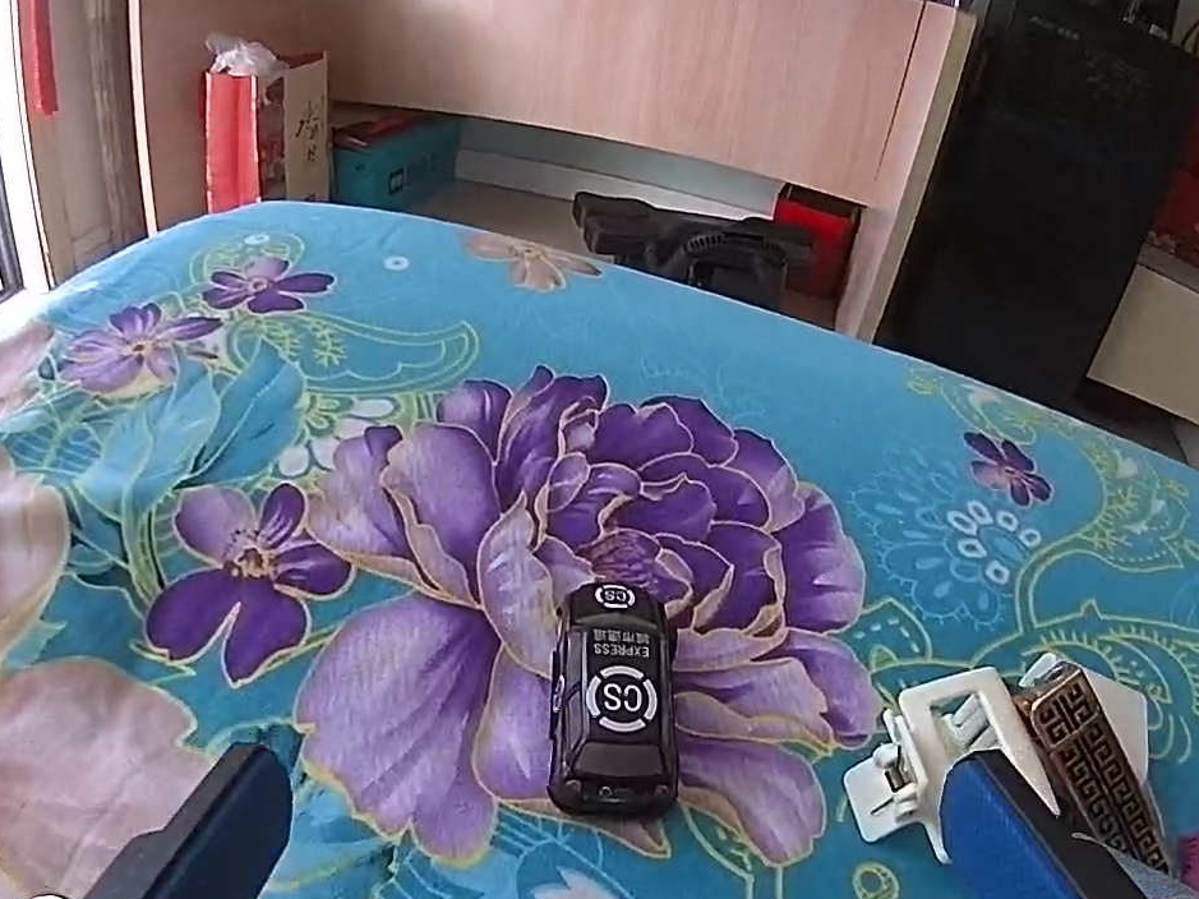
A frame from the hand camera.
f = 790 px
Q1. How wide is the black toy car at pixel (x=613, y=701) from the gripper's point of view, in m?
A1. 0.031 meters

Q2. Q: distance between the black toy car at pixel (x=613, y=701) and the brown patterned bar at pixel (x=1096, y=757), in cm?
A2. 13.8 centimeters

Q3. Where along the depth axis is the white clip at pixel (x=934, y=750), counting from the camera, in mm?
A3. 194 millimeters

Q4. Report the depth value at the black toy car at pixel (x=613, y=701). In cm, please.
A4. 18.8 centimeters

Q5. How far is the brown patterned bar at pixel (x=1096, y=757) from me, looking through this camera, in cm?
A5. 18.4 centimeters

